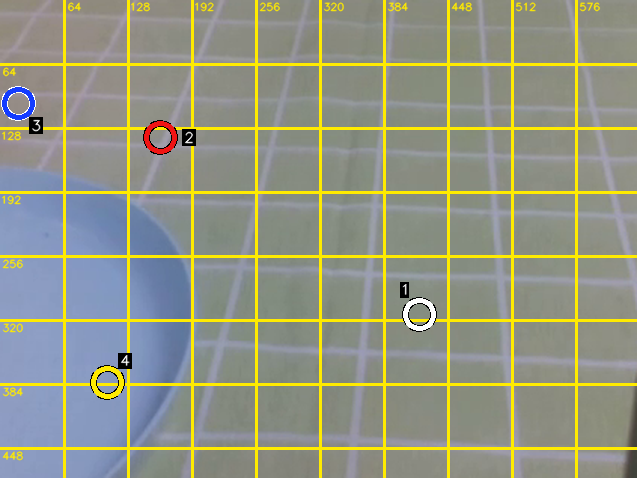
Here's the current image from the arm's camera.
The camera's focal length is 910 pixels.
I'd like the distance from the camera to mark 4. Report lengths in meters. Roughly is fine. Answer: 0.30
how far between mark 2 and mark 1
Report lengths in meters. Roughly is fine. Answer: 0.16
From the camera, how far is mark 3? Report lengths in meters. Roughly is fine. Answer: 0.45
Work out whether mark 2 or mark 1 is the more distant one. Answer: mark 2
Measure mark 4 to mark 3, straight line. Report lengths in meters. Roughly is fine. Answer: 0.20
